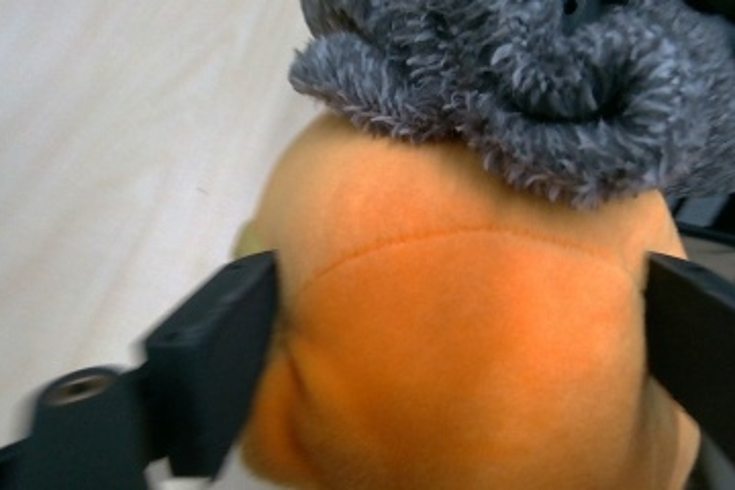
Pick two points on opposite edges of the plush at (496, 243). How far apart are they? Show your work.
Physical size ≈ 10.1 cm
Endpoints: (239, 242), (680, 245)
Apparent size = sqrt((680 - 239)^2 + (245 - 242)^2) = 441 px
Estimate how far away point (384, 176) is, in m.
0.088
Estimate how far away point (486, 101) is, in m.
0.077
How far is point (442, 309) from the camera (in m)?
0.077
